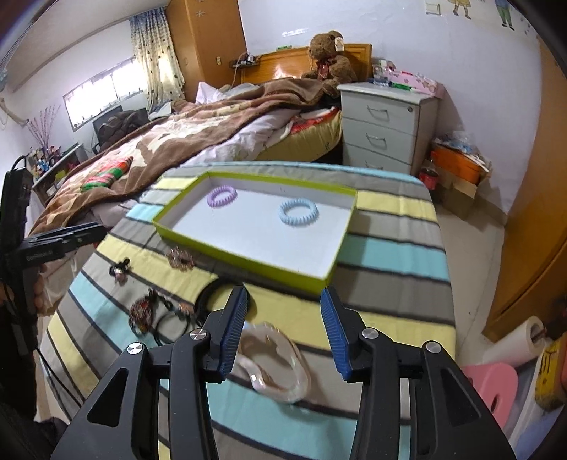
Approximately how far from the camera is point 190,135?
91.9 centimetres

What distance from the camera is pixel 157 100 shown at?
2.01m

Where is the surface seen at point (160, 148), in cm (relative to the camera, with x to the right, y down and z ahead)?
(-52.8, -35.9, 79.0)

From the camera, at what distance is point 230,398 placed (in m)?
0.15

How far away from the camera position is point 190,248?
0.28 metres

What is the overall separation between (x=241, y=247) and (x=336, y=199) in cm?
14.8

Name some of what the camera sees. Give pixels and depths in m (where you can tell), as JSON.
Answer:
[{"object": "black hoop", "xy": [207, 294]}, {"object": "small clip", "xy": [120, 271], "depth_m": 0.258}, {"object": "clear bangle", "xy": [273, 365]}, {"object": "blue coil hair tie", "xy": [299, 211]}, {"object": "paper roll", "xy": [514, 340]}, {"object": "pink stool", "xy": [493, 383]}]

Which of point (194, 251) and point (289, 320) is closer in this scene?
point (289, 320)

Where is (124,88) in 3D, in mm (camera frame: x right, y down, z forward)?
(-1950, -1775, 1713)

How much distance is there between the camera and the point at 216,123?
3.418 feet

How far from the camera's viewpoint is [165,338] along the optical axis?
7.58 inches

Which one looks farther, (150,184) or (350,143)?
(350,143)

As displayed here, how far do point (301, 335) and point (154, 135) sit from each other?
1.31m

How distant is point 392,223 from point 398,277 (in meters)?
0.09

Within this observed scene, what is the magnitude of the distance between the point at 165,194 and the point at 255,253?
0.29m

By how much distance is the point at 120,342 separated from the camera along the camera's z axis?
0.610 ft

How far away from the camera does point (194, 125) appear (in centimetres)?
110.8

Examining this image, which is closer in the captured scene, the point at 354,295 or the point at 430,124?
the point at 354,295
